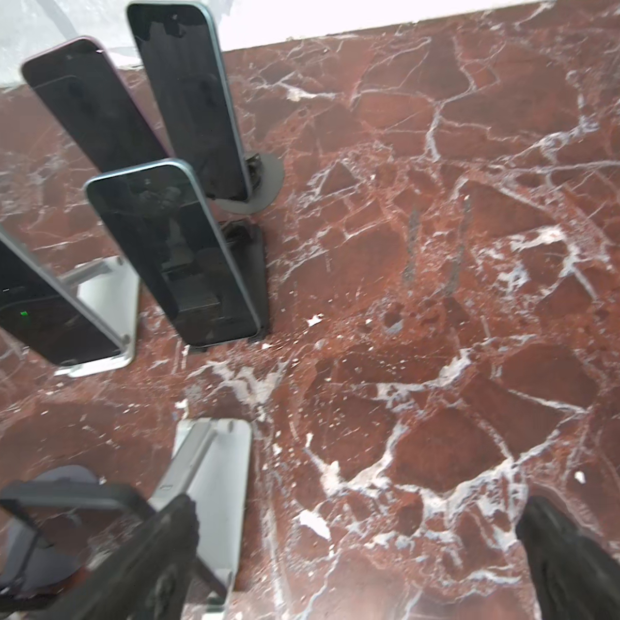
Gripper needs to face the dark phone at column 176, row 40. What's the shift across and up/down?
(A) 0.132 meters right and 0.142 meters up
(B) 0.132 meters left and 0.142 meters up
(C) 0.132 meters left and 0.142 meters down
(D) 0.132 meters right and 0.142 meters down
B
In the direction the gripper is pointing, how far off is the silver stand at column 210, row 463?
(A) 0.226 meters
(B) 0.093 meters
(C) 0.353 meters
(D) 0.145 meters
D
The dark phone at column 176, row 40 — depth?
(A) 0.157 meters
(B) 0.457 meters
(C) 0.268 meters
C
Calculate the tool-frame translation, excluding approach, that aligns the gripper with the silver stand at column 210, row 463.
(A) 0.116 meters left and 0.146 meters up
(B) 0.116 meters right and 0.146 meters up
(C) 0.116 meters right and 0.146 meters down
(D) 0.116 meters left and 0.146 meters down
D
